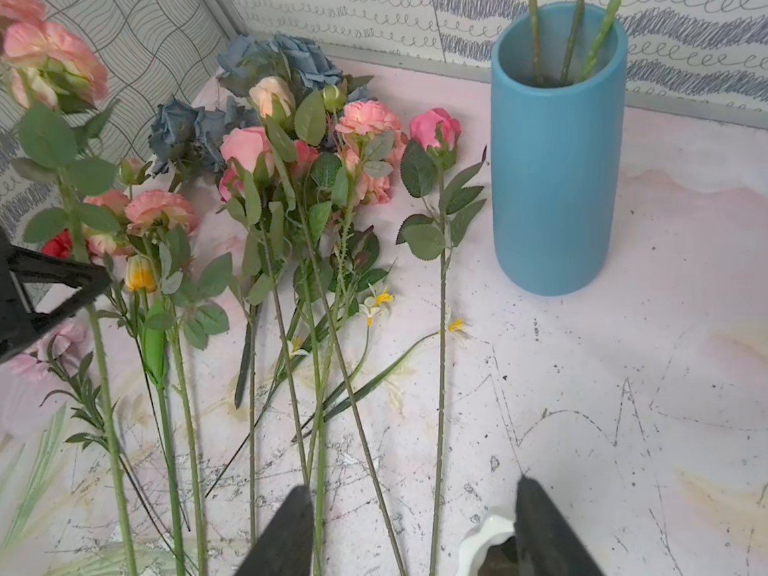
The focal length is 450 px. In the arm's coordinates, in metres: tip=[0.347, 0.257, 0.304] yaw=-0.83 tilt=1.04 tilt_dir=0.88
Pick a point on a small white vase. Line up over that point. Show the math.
Small white vase: at (495, 522)
Where the gripper would land: (471, 531)
Gap right in the picture ≈ 0.010 m
Gap up in the picture ≈ 0.003 m
Picture right, in the arm's axes = (cos(yaw), sin(yaw)) = (cos(-0.83), sin(-0.83)) = (0.675, -0.738)
Picture up, in the arm's axes = (-sin(yaw), cos(yaw)) = (0.738, 0.675)
Move = gap right * picture right + gap up * picture up = 0.010 * (0.675, -0.738) + 0.003 * (0.738, 0.675) = (0.009, -0.005) m
Goal = tip + move = (0.347, 0.257) + (0.009, -0.005) = (0.356, 0.252) m
Length of the move = sqrt(0.009^2 + (-0.005)^2) = 0.010 m
Lined up before the move (within 0.02 m)? 0.010 < 0.02, so yes
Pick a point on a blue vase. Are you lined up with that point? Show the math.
Blue vase: at (557, 126)
Where the gripper would land: (471, 531)
Gap right in the picture ≈ 0.062 m
Gap up in the picture ≈ 0.176 m
Picture right, in the arm's axes = (cos(yaw), sin(yaw)) = (cos(-0.83), sin(-0.83)) = (0.675, -0.738)
Picture up, in the arm's axes = (-sin(yaw), cos(yaw)) = (0.738, 0.675)
Move = gap right * picture right + gap up * picture up = 0.062 * (0.675, -0.738) + 0.176 * (0.738, 0.675) = (0.172, 0.073) m
Goal = tip + move = (0.347, 0.257) + (0.172, 0.073) = (0.519, 0.330) m
Length of the move = sqrt(0.172^2 + 0.073^2) = 0.187 m
Lined up (within 0.02 m)? 0.187 >= 0.02, so no
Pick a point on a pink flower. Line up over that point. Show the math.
Pink flower: at (434, 118)
Where the gripper would land: (471, 531)
Gap right in the picture ≈ -0.028 m
Gap up in the picture ≈ 0.353 m
Picture right, in the arm's axes = (cos(yaw), sin(yaw)) = (cos(-0.83), sin(-0.83)) = (0.675, -0.738)
Picture up, in the arm's axes = (-sin(yaw), cos(yaw)) = (0.738, 0.675)
Move = gap right * picture right + gap up * picture up = -0.028 * (0.675, -0.738) + 0.353 * (0.738, 0.675) = (0.242, 0.259) m
Goal = tip + move = (0.347, 0.257) + (0.242, 0.259) = (0.589, 0.516) m
Length of the move = sqrt(0.242^2 + 0.259^2) = 0.354 m
Lined up before the move (within 0.02 m)? 0.354 >= 0.02, so no
